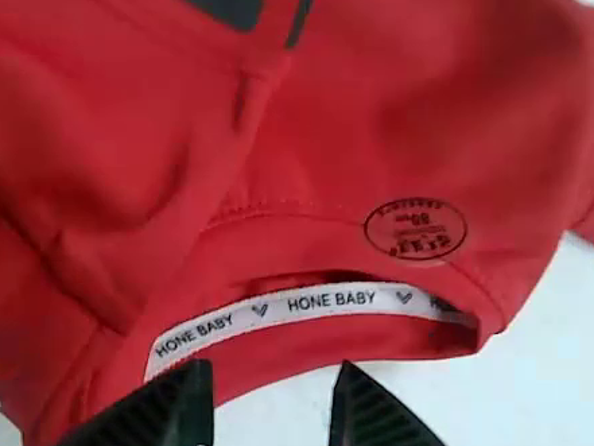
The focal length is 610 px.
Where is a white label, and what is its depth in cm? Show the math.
Position in the image: (319, 301)
Edges: (154, 345), (435, 298)
Span in the image = √((435 - 154)² + (345 - 298)²) = 285 px
Physical span ≈ 9.1 cm
Distance = focal length × physical span / span in the image = 610 × 9.1 / 285 = 19.5 cm
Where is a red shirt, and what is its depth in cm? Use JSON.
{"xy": [466, 92], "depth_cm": 20.1}
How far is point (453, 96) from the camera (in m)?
0.201
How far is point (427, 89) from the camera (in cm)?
20.1
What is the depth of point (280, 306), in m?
0.186
